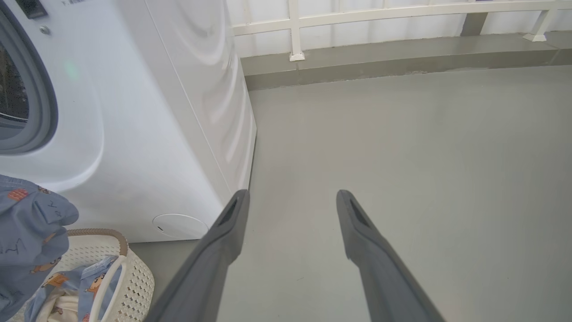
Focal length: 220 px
Of the white railing @ (x=402, y=14) and the basket @ (x=134, y=277), which has the smaller depth?
(A) the basket
(B) the white railing

A

From where this photo was taken, how far away is the point at (x=420, y=181)?
(A) 21.5 inches
(B) 37.3 inches

A

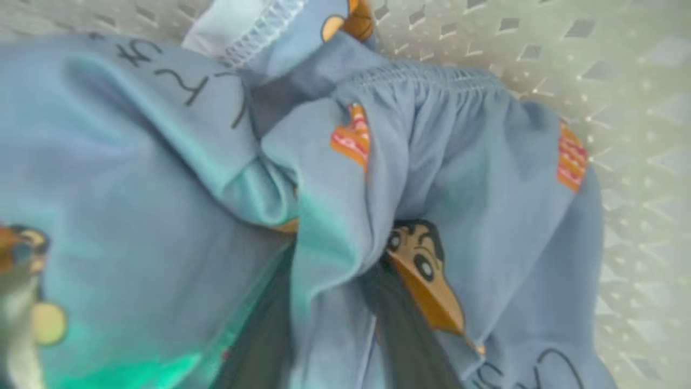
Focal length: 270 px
From where this photo was taken, how far away is the point at (x=471, y=38)?
(A) 15.6 inches
(B) 2.9 inches
(C) 5.1 inches
(D) 8.9 inches

C

